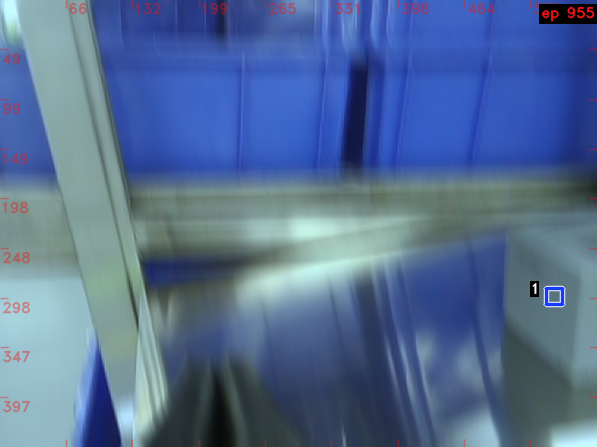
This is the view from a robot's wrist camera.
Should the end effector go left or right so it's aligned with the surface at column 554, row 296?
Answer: right
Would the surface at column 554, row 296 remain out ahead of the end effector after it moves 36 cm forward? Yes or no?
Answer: no
